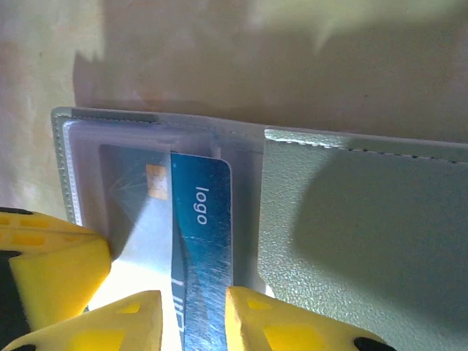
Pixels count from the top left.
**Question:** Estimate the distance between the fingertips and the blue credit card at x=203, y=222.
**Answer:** 2 centimetres.

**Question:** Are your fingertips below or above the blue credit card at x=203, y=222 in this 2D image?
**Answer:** Below.

